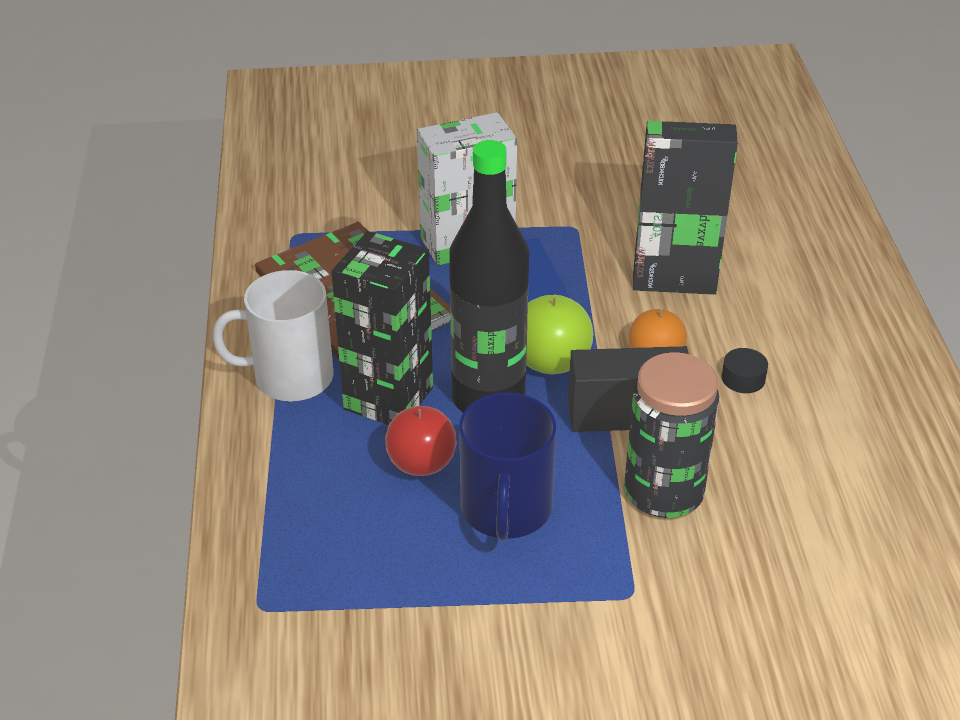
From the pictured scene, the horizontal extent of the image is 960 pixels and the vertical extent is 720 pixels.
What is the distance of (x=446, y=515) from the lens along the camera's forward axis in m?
1.343

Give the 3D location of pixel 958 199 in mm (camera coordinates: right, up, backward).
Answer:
(932, 313, -2762)

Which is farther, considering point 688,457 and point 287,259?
point 287,259

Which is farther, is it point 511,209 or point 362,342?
point 511,209

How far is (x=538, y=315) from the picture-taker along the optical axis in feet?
4.745

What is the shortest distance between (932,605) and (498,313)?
18.66 inches

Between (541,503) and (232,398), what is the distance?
360 mm

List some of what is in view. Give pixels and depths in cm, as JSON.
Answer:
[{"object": "box", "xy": [383, 326], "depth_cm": 134.4}, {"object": "cap", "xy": [744, 370], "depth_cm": 146.1}]

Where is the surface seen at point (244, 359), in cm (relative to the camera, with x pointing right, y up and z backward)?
(-24.3, 0.1, -146.4)

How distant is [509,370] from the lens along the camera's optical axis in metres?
1.401

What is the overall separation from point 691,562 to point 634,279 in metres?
0.395

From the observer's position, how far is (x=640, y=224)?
1.532 m

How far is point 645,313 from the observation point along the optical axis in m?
1.484

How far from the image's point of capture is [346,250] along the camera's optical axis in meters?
1.629

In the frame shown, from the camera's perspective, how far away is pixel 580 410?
1.405 m

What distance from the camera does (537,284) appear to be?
1.550m

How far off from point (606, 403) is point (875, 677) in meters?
0.366
